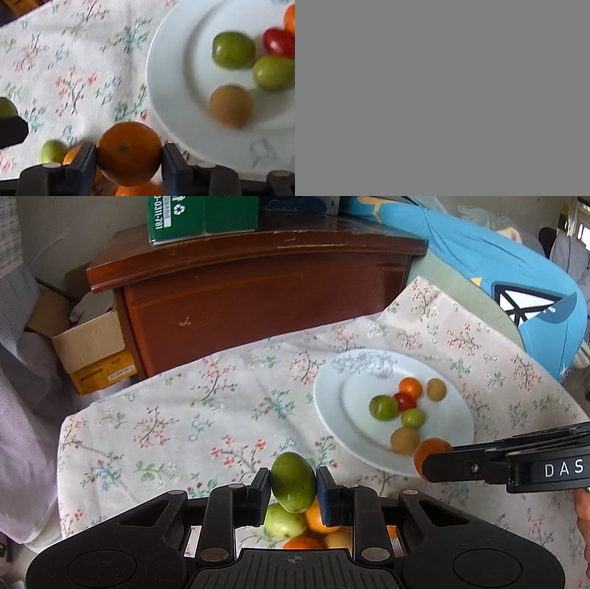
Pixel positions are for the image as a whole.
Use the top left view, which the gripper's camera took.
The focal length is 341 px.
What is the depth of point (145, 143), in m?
0.14
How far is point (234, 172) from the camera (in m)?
0.09
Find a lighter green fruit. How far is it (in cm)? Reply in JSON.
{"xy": [274, 72], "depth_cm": 20.8}
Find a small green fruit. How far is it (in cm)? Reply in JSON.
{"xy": [53, 151], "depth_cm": 25.7}
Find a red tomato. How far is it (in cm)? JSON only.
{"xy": [280, 42], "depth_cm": 22.2}
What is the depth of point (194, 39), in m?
0.28
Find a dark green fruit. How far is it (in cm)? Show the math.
Pixel: (233, 49)
Endpoints: (233, 70), (234, 31)
Size in pixels = √((234 − 233)² + (70 − 31)²) = 39 px
Physical size ≈ 2.7 cm
Distance = focal length × physical size ÷ size in pixels = 341 × 2.7 ÷ 39 = 23.6 cm
